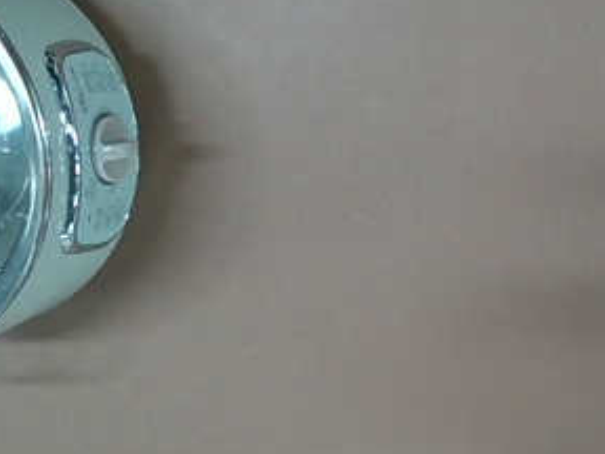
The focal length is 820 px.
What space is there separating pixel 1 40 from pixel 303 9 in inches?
7.50

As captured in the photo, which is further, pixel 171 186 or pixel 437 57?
pixel 171 186

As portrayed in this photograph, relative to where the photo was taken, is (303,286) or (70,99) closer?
(70,99)

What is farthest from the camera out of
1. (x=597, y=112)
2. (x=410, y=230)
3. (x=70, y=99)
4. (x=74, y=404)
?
(x=74, y=404)

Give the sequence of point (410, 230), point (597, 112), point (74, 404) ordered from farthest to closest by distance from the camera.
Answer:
point (74, 404), point (410, 230), point (597, 112)

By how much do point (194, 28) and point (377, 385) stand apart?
276 mm

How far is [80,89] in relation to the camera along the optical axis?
1.575 feet

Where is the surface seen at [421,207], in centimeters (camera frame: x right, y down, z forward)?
(8.2, -1.4, 55.4)

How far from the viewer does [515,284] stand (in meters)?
0.55

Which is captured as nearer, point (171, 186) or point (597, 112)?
point (597, 112)

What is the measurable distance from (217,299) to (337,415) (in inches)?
4.68

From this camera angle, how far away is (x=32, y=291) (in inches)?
19.31

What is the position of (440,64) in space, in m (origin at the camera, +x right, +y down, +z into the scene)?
(0.092, -0.109, 0.535)

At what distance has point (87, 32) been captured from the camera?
52.4 centimetres

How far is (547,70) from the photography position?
0.52 metres

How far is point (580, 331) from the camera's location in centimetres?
54.7

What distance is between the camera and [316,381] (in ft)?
1.94

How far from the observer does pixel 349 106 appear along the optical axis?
0.55m

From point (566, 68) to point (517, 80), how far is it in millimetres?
33

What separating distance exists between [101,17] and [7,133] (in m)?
0.10

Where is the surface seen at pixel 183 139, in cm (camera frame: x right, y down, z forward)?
(-7.8, -6.0, 57.9)

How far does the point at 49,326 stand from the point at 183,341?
9.7 cm

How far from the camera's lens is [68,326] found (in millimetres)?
621
